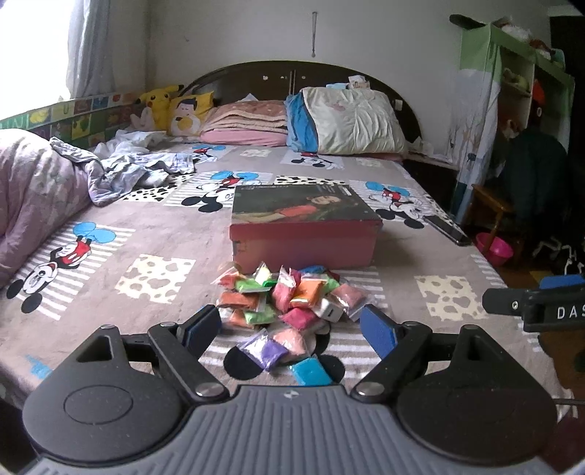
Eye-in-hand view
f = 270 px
Before the grasp: does the closed red box fit within a 0.6 m grip aperture?
yes
The blue packet and the bed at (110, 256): which of them is farther from the lens?
bed
At what distance from the camera does the closed red box appear? [m] No need to be exact. Digits only.
0.49
